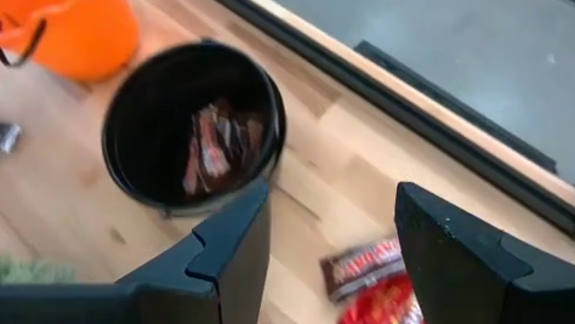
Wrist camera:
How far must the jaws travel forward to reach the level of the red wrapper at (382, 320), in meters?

0.163m

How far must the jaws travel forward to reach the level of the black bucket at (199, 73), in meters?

0.270m

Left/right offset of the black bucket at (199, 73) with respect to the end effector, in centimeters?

11.1cm to the left

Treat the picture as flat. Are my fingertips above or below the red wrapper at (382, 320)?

above

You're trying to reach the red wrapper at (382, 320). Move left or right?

right

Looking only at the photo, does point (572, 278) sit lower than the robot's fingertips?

yes

